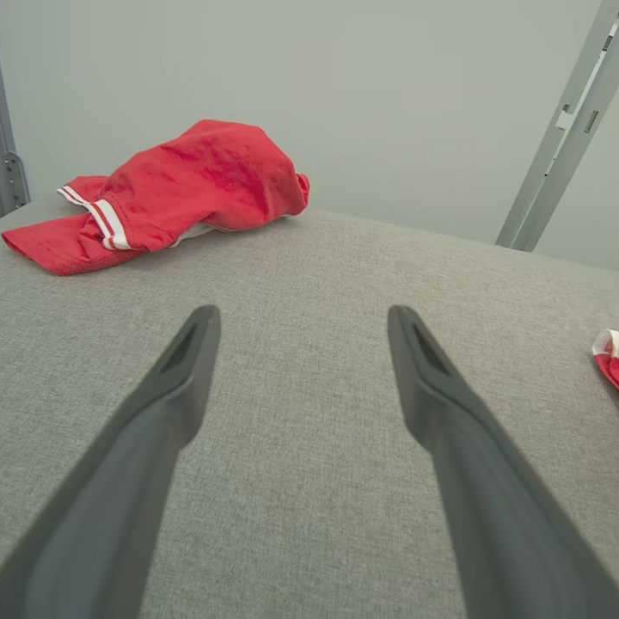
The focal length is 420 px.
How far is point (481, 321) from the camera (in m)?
0.321
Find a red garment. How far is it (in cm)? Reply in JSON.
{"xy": [216, 181], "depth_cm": 37.5}
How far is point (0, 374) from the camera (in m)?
0.230
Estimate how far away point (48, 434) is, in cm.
20.6
